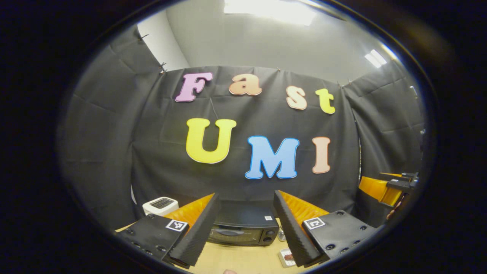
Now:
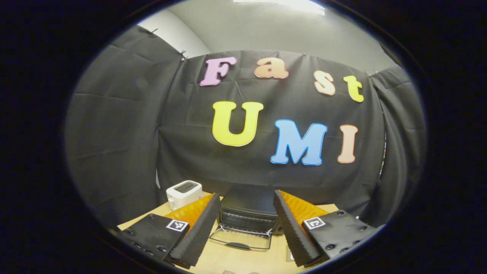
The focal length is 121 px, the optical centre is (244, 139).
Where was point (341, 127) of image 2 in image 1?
[314, 139]
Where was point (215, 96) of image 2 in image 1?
[190, 112]
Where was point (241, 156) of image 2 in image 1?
[216, 173]
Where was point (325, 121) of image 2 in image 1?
[297, 135]
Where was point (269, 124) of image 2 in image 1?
[242, 141]
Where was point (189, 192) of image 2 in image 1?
[166, 208]
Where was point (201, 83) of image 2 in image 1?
[176, 99]
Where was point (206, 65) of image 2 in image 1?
[183, 80]
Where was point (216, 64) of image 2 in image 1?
[193, 80]
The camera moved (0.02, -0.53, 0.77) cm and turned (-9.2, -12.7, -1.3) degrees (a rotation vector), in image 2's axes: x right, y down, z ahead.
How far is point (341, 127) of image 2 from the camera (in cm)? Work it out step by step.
Match in image 1: (314, 139)
Lens distortion: too large to triangulate
Depth ~ 64.8 cm
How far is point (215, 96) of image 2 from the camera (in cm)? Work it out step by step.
Match in image 1: (190, 112)
Lens distortion: too large to triangulate
Depth ~ 83.5 cm
